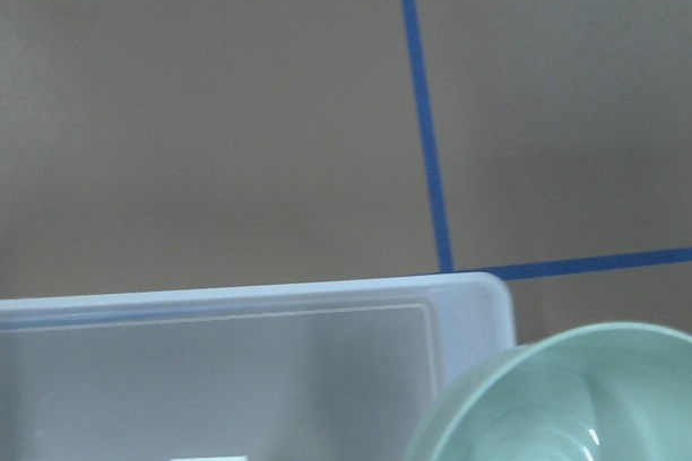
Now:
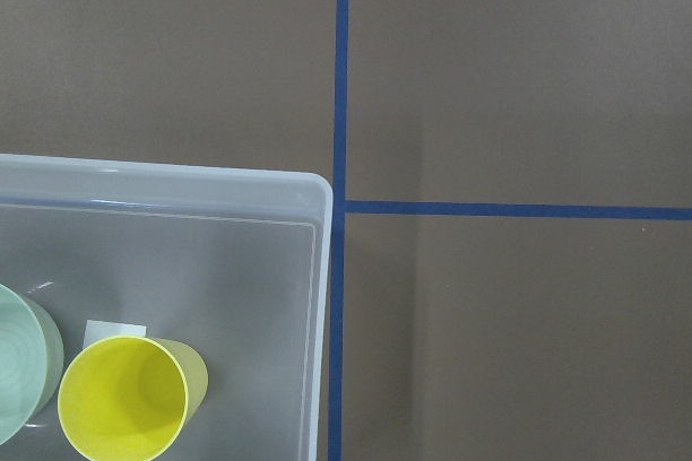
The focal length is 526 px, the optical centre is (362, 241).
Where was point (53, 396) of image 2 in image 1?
out of view
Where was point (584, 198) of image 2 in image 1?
out of view
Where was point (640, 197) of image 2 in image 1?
out of view
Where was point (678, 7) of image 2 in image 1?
out of view
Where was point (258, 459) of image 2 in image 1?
out of view
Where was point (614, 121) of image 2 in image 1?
out of view
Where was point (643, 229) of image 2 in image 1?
out of view
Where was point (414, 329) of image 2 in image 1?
hidden
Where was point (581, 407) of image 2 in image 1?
out of view
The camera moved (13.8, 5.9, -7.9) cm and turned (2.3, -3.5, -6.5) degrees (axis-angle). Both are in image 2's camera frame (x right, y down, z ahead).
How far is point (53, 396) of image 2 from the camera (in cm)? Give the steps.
In image 1: out of view, so can't triangulate
Depth by eye ≈ 38.7 cm
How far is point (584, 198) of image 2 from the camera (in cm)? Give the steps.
In image 1: out of view, so can't triangulate
Depth by eye ≈ 41.7 cm
